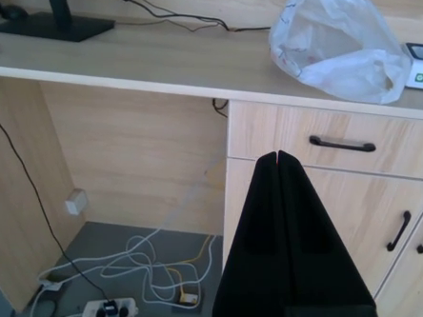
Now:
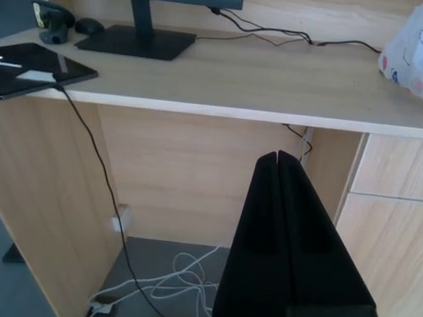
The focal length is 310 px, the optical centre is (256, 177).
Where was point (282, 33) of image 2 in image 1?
[197, 20]
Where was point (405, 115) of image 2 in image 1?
[262, 83]
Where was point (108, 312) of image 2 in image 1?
[57, 290]
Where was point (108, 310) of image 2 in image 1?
[57, 288]
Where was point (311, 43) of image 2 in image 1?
[227, 29]
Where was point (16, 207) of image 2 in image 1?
out of view
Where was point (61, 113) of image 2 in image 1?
out of view
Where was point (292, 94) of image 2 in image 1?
[164, 66]
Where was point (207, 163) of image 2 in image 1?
[150, 147]
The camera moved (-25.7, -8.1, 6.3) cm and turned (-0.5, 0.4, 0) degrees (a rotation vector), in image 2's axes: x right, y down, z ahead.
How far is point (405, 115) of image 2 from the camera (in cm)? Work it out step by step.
In image 1: (262, 83)
Lens distortion: small
With the camera's turn undone = (262, 83) rotated by (0.5, -0.4, 0) degrees = (260, 80)
Parallax in x = 260 - 405 = -145 px
Pixels from centre = 260 - 256 = 4 px
Depth = (focal length × move right - pixels from centre × move ahead) / parallax = (310 × (-25.7) - 4 × 6.3) / (-145) = (-7967 - 25.2) / (-145) = -7992.2 / (-145) = 55.1 cm
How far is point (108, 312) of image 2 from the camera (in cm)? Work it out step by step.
In image 1: (57, 290)
Lens distortion: small
With the camera's turn undone = (57, 290) rotated by (0.5, -0.4, 0) degrees = (55, 287)
Parallax in x = 55 - 108 = -53 px
Pixels from centre = 55 - 256 = -201 px
Depth = (focal length × move right - pixels from centre × move ahead) / parallax = (310 × (-25.7) - (-201) × 6.3) / (-53) = (-7967 - (-1266.3)) / (-53) = -6700.7 / (-53) = 126.4 cm
